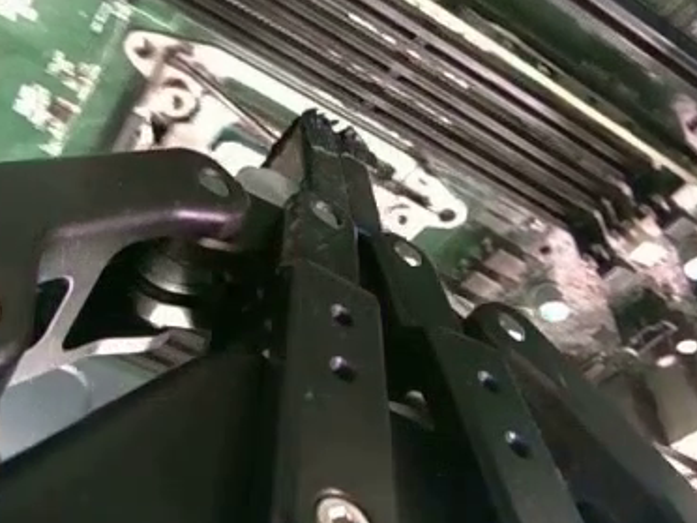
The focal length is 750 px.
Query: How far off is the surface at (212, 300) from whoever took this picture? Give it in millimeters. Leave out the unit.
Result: 111
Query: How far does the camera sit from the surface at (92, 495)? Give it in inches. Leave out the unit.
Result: 2.5
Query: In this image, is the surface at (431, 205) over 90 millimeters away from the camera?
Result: Yes
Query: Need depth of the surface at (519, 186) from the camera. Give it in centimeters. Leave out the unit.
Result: 20.1
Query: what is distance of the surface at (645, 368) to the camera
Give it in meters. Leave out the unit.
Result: 0.257
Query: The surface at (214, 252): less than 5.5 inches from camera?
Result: Yes
